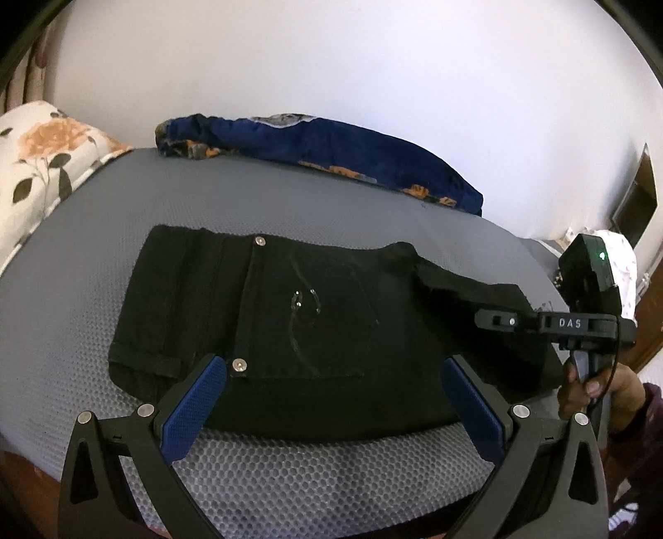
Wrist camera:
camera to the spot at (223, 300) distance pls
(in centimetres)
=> Around 17.8 centimetres.
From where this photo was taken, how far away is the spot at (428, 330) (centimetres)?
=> Around 25.8 centimetres.
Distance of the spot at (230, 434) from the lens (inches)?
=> Around 5.3 inches.
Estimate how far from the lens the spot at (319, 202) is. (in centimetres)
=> Around 40.3 centimetres.
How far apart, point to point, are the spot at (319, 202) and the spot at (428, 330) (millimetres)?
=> Around 263 millimetres.
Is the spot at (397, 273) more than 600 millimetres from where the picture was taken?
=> Nope.
